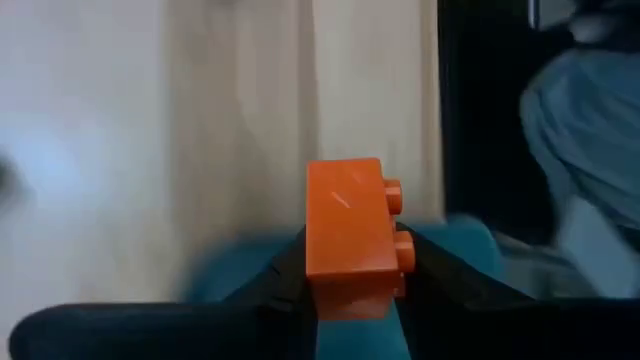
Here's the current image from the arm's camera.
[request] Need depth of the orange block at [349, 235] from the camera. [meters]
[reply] Around 0.077 m.
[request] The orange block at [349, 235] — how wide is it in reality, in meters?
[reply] Around 0.026 m.
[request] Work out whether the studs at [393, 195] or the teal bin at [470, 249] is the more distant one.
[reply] The teal bin.
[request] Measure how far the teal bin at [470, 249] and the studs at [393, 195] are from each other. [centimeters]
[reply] Around 16.3 cm.
